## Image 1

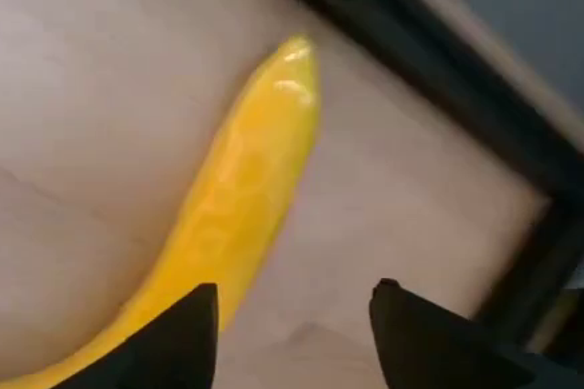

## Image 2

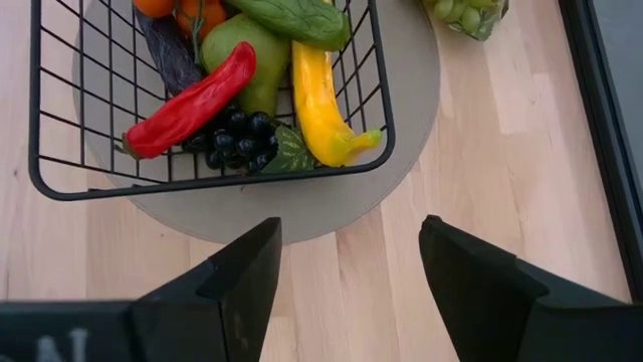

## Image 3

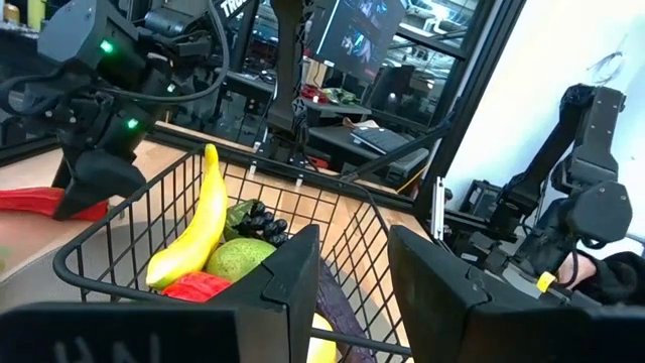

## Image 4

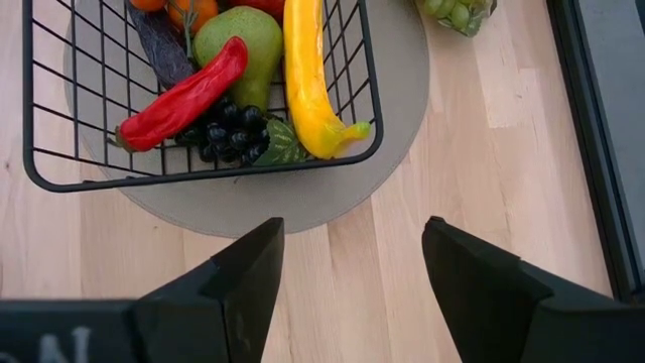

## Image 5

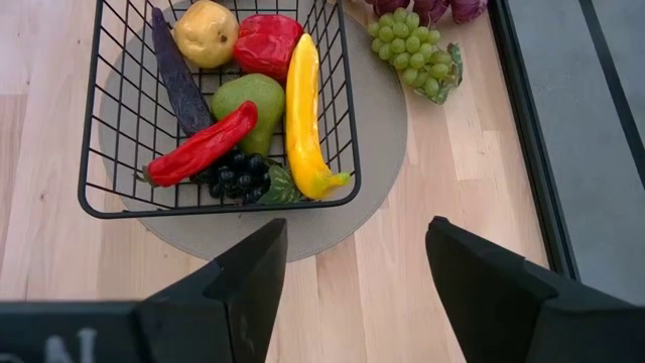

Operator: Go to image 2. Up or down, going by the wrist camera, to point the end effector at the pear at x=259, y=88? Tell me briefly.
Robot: Move up in the image.
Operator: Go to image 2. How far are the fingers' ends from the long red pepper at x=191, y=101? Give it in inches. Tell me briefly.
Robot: roughly 7.9 in
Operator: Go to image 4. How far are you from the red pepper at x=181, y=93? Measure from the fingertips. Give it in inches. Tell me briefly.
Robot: roughly 8.3 in
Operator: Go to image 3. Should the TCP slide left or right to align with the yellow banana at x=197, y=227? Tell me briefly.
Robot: I'd say left.
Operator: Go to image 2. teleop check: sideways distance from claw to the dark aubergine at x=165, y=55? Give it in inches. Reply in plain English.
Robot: Roughly 5.8 in to the left for the dark aubergine at x=165, y=55.
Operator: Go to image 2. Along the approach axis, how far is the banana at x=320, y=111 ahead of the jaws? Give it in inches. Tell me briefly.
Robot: The banana at x=320, y=111 is 6.0 in ahead.
